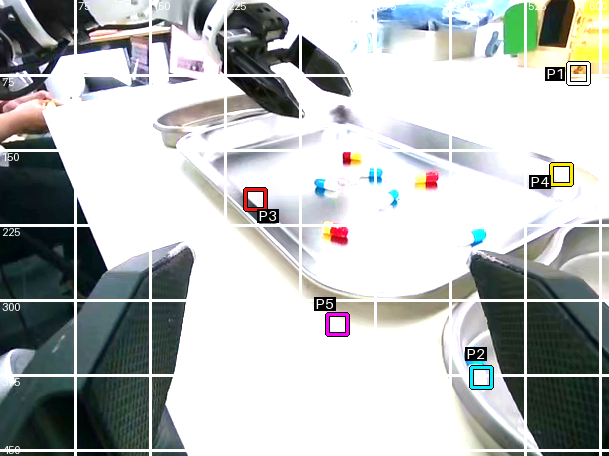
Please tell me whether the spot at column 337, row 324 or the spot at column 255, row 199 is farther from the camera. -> That would be the spot at column 255, row 199.
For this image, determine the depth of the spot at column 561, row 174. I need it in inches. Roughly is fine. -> It's about 11 inches away.
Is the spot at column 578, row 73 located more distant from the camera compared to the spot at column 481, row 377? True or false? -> true
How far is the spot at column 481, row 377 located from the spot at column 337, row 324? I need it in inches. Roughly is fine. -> About 3 inches, straight-line.
